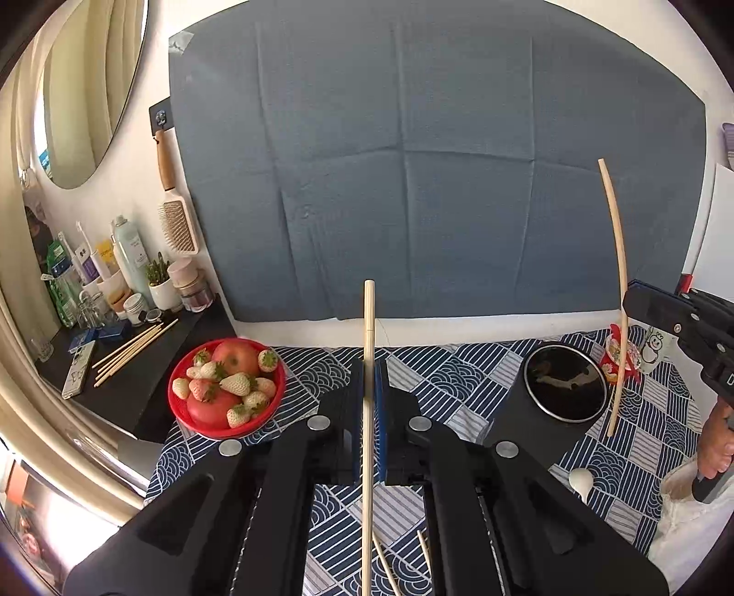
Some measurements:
Input: i need the depth for the spot at pixel (310, 100)
Output: 32.2 cm
Input: Find the real distance, not the image one, between the spot at pixel (573, 459) and the spot at pixel (258, 392).
Output: 44.8 cm
Input: Estimate depth: the spot at pixel (506, 405).
Output: 25.0 cm
Input: How far back from the lens is the spot at pixel (258, 392)?
Output: 33.7 cm
Input: Is the distance from the camera to the spot at pixel (327, 353) smaller than the distance from the camera to the spot at pixel (573, 459)? Return a boolean.
Output: False
Input: Range to the spot at pixel (497, 145)?
Output: 33.6 cm
Input: How far is the spot at pixel (497, 145) located from the spot at pixel (506, 405)?
Output: 34.8 cm
